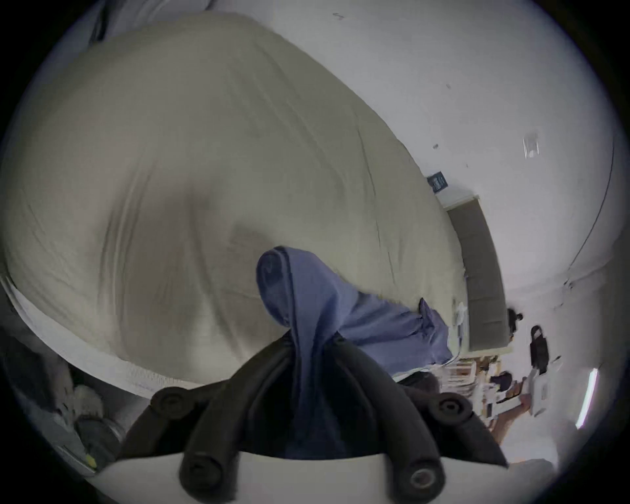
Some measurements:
Estimate, in the real 3D scene, the distance from the surface at [219, 284] to the surface at [277, 163].
a. 4.8 in
b. 7.0 in
b
Estimate the camera's range to the surface at [365, 236].
a. 26.4 in
b. 6.4 in
c. 13.0 in
c
hey which is further back, the surface at [219, 284] or the surface at [249, 133]
a. the surface at [249, 133]
b. the surface at [219, 284]
a
Give the depth of the surface at [438, 183] relative to the camera.
a. 46.1 in
b. 101.2 in
a
